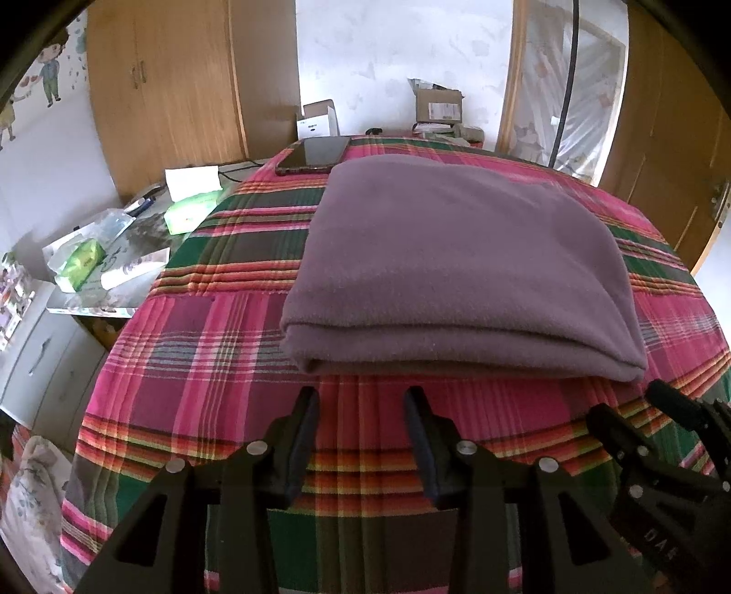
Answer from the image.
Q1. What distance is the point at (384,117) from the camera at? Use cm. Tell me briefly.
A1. 105.3 cm or so.

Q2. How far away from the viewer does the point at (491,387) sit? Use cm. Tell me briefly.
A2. Around 13.7 cm.

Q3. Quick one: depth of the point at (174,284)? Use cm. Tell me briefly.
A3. Roughly 19.0 cm from the viewpoint.

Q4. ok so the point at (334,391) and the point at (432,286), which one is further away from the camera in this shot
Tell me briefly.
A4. That would be the point at (334,391).

